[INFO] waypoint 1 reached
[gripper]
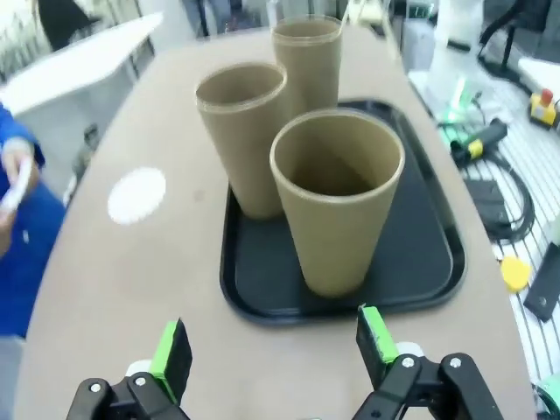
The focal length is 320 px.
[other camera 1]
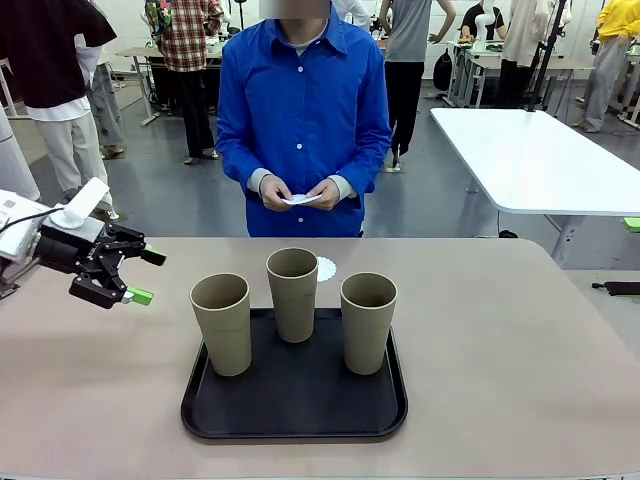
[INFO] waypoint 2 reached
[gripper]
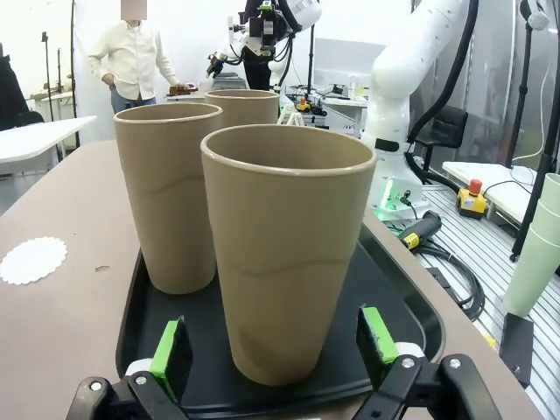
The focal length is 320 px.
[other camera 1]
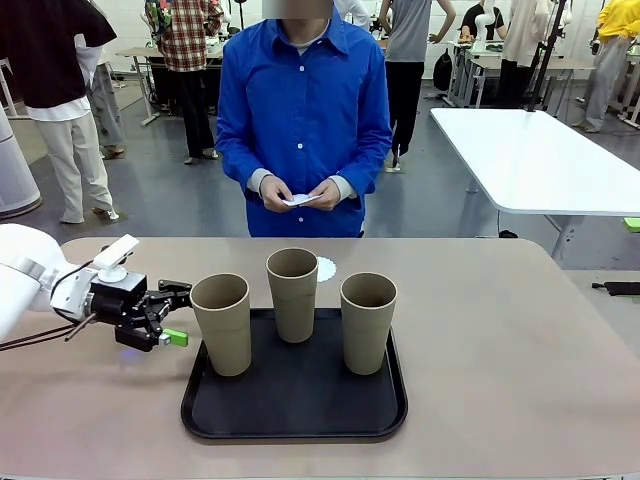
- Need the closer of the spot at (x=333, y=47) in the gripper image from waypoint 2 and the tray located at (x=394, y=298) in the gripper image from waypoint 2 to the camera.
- The tray located at (x=394, y=298) in the gripper image from waypoint 2
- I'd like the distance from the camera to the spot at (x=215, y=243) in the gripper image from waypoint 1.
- 365 mm
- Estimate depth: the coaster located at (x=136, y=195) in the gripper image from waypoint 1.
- 433 mm
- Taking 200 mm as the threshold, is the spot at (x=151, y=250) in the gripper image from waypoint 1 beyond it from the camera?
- Yes
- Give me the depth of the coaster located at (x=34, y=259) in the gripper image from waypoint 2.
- 293 mm
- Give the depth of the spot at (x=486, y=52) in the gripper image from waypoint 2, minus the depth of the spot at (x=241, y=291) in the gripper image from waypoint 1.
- 2098 mm
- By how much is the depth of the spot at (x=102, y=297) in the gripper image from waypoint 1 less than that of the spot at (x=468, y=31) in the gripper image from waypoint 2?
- 177 mm
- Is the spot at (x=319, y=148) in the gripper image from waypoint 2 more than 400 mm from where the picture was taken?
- No
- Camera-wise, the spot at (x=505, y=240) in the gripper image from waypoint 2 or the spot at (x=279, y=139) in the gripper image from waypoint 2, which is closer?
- The spot at (x=279, y=139) in the gripper image from waypoint 2
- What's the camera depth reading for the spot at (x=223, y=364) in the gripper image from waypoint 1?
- 277 mm
